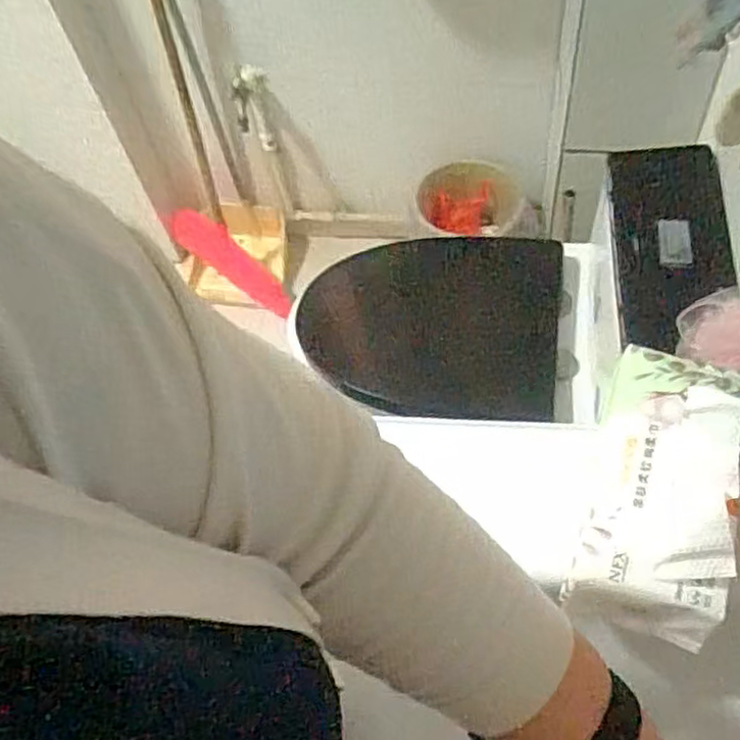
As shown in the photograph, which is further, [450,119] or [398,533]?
[450,119]

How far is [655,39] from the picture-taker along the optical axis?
1.27 m

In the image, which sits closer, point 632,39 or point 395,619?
point 395,619

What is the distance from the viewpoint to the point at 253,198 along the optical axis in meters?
2.21

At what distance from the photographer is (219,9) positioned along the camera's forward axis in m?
1.80

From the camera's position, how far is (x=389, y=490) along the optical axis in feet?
1.04

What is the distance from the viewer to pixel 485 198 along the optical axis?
1689mm

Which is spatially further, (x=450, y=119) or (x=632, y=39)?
(x=450, y=119)

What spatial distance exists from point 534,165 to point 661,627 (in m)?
1.36

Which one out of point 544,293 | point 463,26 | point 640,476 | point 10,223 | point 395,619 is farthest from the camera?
point 463,26

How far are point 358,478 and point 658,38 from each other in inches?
50.05

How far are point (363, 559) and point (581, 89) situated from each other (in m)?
1.42

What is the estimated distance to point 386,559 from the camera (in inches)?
12.14

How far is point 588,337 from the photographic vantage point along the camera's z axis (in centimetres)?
113.8

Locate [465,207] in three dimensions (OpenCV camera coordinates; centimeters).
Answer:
(24.4, -38.6, 173.1)

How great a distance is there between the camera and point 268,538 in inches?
11.18

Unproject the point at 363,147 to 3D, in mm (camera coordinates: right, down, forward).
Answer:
(2, -551, 1869)

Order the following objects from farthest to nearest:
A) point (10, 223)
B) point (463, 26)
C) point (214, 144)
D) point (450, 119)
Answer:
1. point (214, 144)
2. point (450, 119)
3. point (463, 26)
4. point (10, 223)

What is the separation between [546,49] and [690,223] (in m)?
0.62

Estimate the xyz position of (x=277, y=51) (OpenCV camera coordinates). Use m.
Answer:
(-0.196, -0.732, 1.793)

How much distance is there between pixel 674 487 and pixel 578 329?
76.7 cm

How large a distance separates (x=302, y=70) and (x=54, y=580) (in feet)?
5.95

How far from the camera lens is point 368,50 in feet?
5.48
